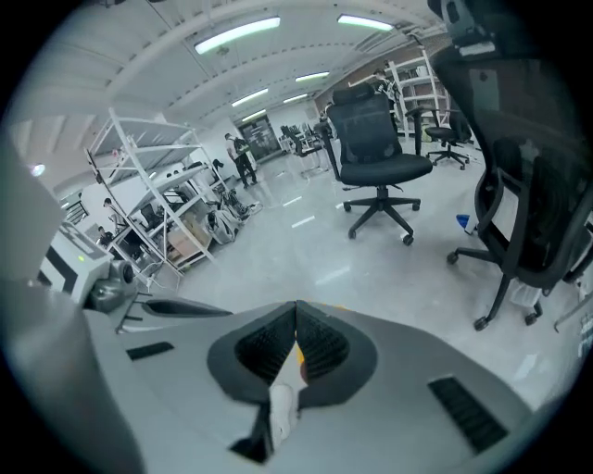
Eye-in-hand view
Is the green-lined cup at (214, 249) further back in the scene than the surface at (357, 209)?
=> This photo doesn't show any green-lined cup.
